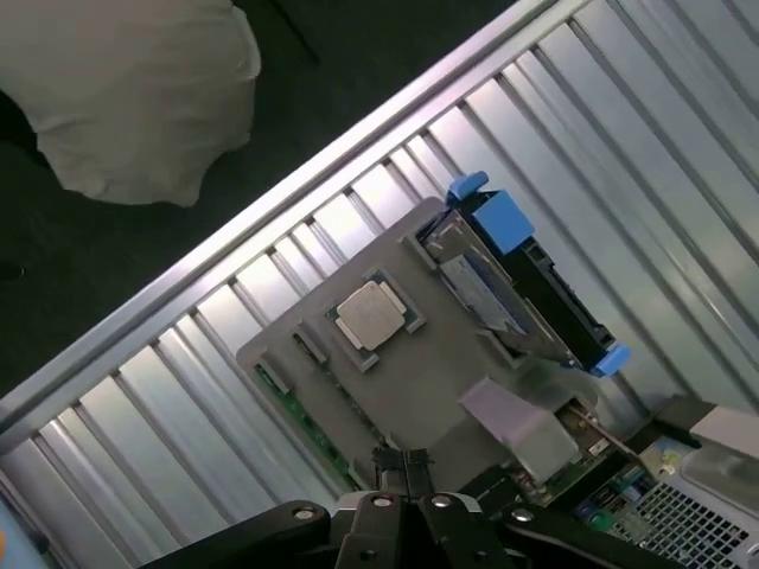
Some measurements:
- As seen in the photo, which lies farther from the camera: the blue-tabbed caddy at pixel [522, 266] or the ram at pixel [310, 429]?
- the ram
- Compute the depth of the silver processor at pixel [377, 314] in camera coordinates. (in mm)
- approx. 360 mm
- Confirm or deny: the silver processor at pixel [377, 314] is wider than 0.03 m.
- yes
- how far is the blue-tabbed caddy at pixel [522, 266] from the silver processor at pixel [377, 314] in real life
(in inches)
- approx. 6.0 in
